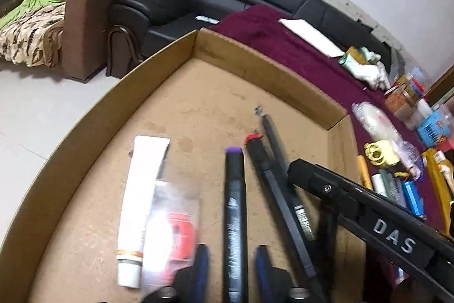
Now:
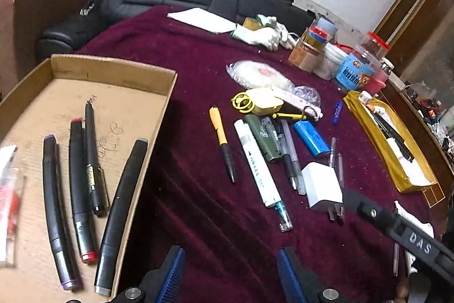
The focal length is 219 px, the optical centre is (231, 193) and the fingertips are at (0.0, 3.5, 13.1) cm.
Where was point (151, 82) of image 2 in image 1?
[319, 111]
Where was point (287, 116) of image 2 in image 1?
[401, 174]
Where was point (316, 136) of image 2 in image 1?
[417, 199]
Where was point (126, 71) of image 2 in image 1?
[298, 89]
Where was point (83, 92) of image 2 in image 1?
[245, 93]
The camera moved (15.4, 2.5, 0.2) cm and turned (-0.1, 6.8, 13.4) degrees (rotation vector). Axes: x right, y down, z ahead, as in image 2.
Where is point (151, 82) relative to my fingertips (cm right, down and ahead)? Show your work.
In image 1: (319, 111)
Lens distortion: too large to triangulate
Depth by eye ≈ 24.1 cm
Right of the camera ≈ -10.3 cm
Down from the camera ≈ -14.3 cm
Offset = (right, down, depth) − fingertips = (-10.3, -14.3, 24.1) − (0.0, 3.5, 13.1) = (-10.3, -17.8, 11.0) cm
Between the fingers? no
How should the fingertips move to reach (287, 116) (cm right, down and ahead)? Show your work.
In image 1: (401, 174)
Lens distortion: too large to triangulate
Depth by eye ≈ 32.1 cm
Right of the camera ≈ 8.7 cm
Down from the camera ≈ -12.2 cm
Offset = (right, down, depth) − fingertips = (8.7, -12.2, 32.1) − (0.0, 3.5, 13.1) = (8.7, -15.7, 19.0) cm
Between the fingers? no
